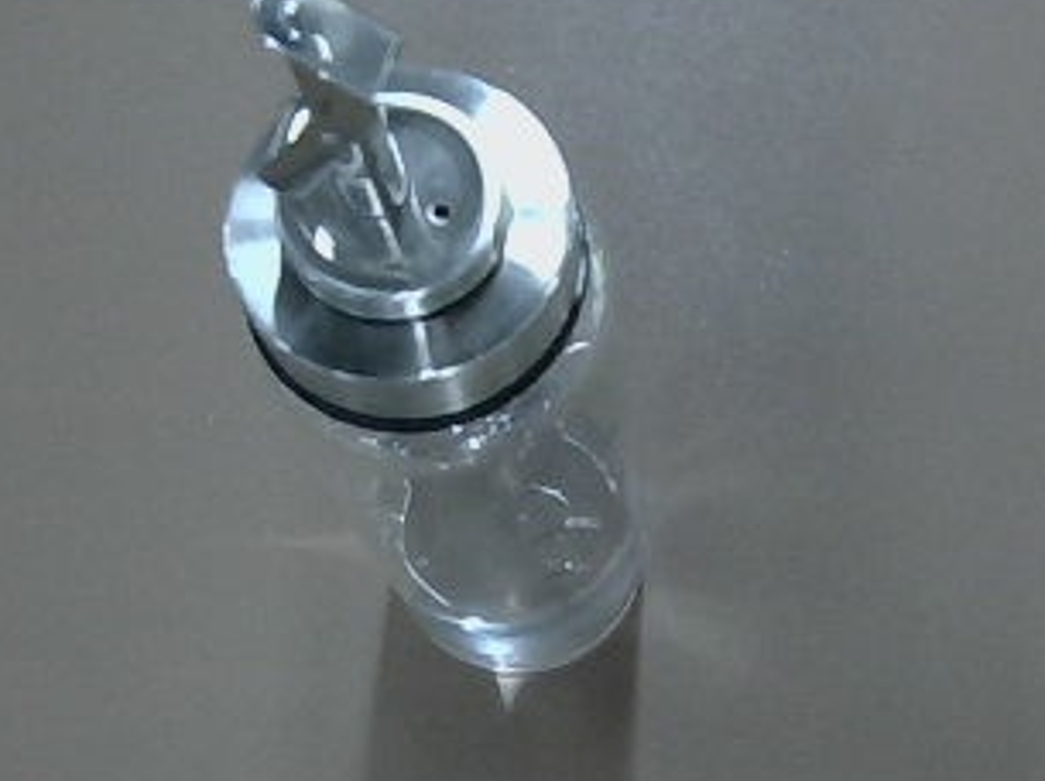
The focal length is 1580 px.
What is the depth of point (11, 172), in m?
0.420
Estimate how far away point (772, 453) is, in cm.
38.9
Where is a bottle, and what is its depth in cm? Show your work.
Pixel: (412, 258)
Endpoints: (277, 377), (596, 250)
Apparent size = √((596 − 277)² + (377 − 250)²) = 343 px
Physical size ≈ 5.1 cm
Distance from the camera = focal length × physical size / apparent size = 1580 × 5.1 / 343 = 23.5 cm
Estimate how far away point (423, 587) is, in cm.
33.4
